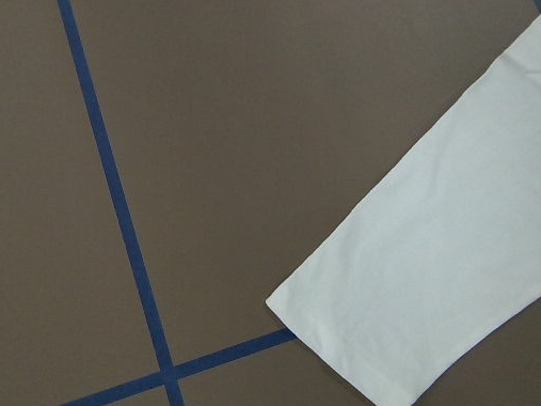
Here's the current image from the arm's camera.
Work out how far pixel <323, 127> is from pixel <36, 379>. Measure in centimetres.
about 29.0 cm

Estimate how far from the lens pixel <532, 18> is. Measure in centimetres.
about 44.0 cm

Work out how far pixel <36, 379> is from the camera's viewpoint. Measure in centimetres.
about 35.7 cm

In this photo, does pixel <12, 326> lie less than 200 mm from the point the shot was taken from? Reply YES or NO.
NO

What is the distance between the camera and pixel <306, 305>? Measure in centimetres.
about 38.2 cm

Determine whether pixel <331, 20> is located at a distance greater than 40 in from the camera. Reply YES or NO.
NO

